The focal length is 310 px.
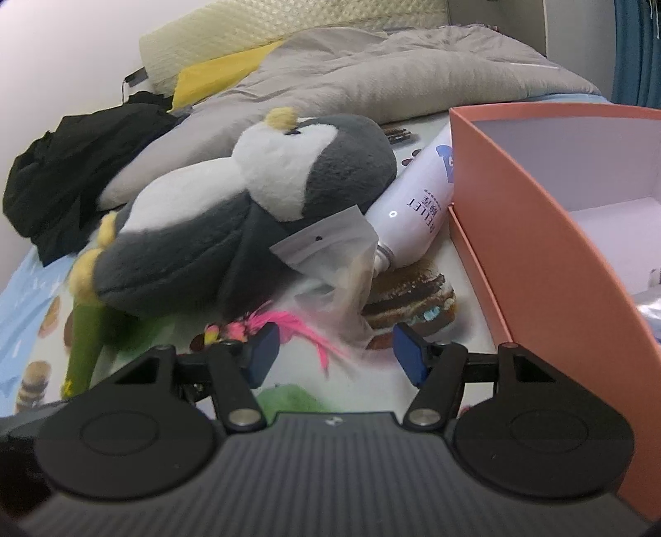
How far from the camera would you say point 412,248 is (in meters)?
0.23

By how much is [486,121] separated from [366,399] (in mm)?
211

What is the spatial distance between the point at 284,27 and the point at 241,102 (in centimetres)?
111.5

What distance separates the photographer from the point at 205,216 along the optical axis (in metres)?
0.22

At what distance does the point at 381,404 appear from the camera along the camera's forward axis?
173mm

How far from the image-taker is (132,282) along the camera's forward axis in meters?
0.19

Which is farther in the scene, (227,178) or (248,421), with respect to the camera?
(227,178)

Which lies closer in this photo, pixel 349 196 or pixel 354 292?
pixel 354 292

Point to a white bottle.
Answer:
(417, 207)

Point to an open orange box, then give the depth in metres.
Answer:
(537, 231), 0.112 metres

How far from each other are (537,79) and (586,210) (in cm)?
44.3

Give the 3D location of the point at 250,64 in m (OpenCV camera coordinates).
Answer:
(-0.427, -0.956, 1.275)

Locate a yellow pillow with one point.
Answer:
(215, 74)

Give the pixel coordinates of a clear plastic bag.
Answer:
(335,264)

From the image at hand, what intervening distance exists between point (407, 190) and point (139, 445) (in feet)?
0.78

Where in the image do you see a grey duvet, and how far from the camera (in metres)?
(372, 79), 0.437 metres

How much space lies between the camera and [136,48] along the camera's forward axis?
4.161 feet

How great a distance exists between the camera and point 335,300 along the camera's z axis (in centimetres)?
20.5

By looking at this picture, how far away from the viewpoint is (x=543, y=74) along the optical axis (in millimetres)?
501

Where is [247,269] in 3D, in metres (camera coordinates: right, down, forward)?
(-0.069, 0.011, 0.232)

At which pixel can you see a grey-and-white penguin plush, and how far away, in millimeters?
[231, 223], 225 millimeters

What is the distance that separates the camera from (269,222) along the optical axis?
23.7cm
